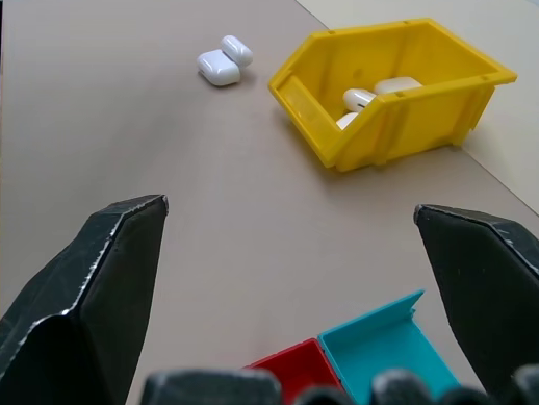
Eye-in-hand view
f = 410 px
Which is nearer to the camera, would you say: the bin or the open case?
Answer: The bin.
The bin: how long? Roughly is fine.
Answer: Approx. 19 centimetres.
